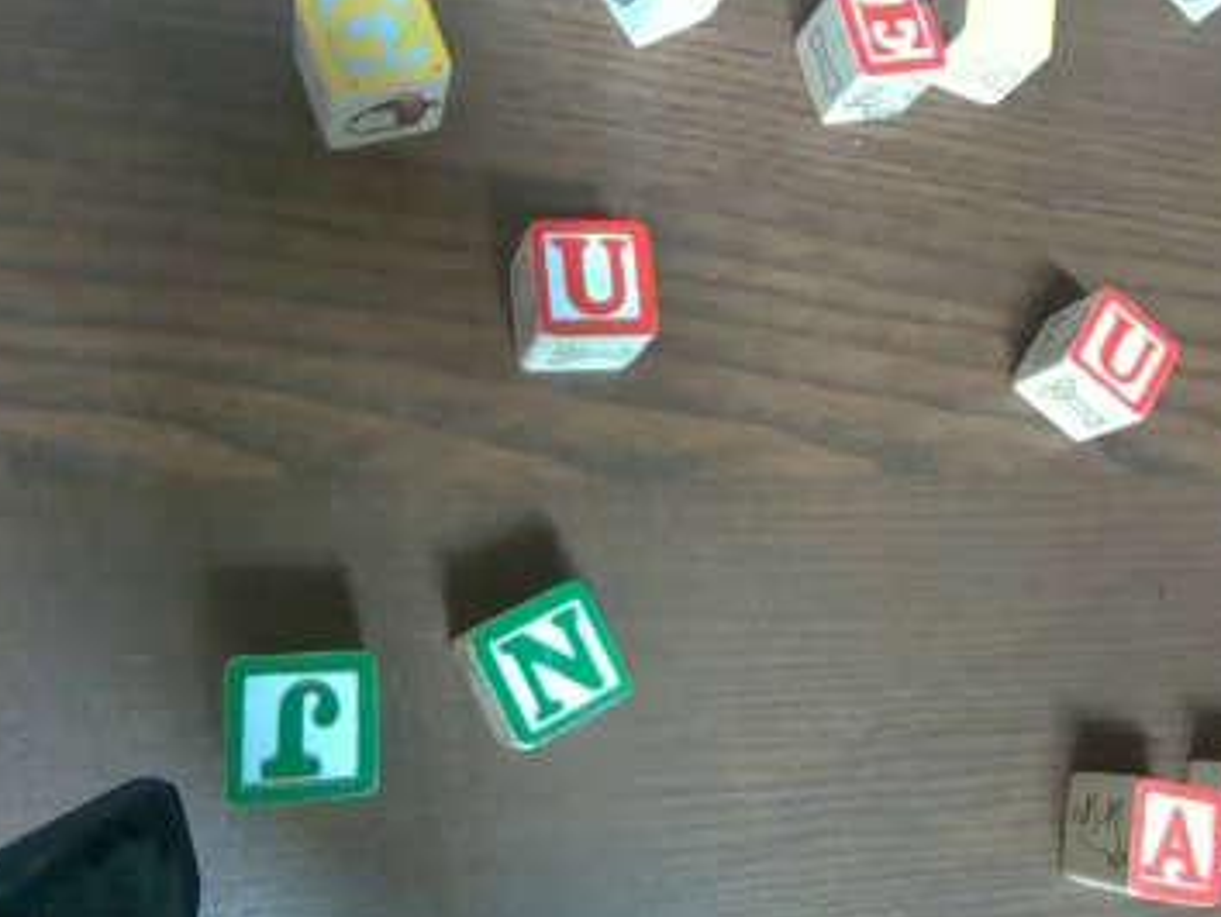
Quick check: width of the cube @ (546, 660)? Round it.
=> Approximately 3 centimeters.
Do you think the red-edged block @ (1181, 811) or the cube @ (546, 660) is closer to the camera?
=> The cube, by the look of it.
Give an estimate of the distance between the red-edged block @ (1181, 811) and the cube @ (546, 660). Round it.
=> Straight line: 18 centimeters.
